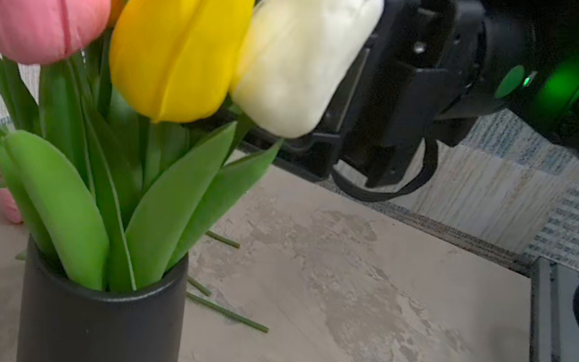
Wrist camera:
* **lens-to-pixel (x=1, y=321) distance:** 14 inches
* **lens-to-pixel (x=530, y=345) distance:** 24 inches
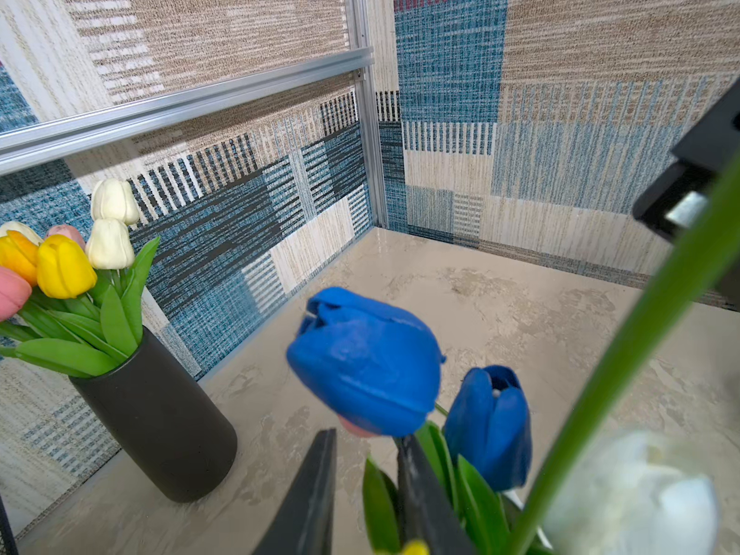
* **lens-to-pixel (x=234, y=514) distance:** 15 inches
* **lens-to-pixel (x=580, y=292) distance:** 23 inches
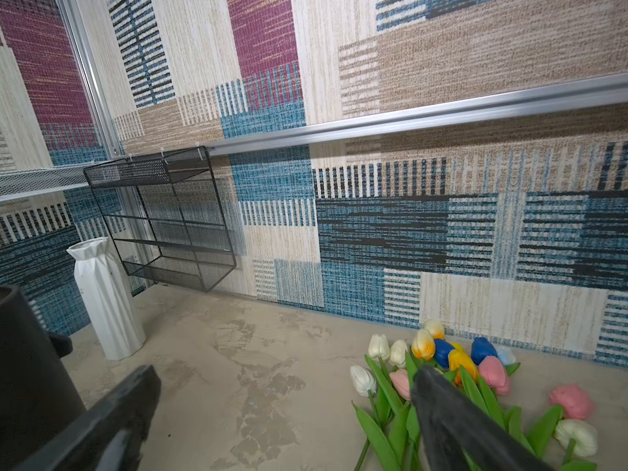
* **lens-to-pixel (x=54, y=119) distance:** 25 inches
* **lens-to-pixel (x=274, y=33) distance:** 19 inches
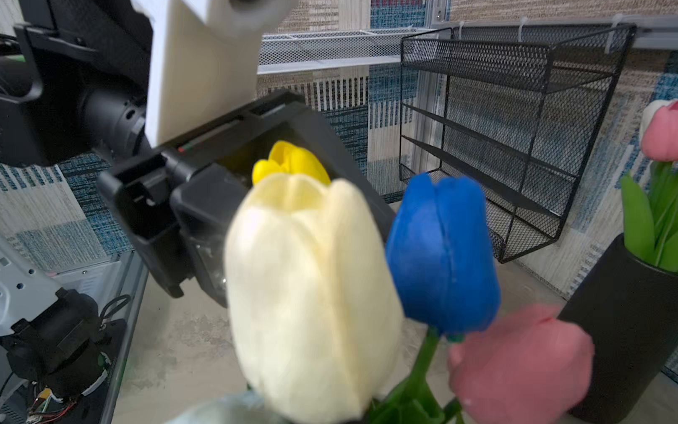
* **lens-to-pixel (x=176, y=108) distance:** 4 inches
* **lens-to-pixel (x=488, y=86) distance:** 23 inches
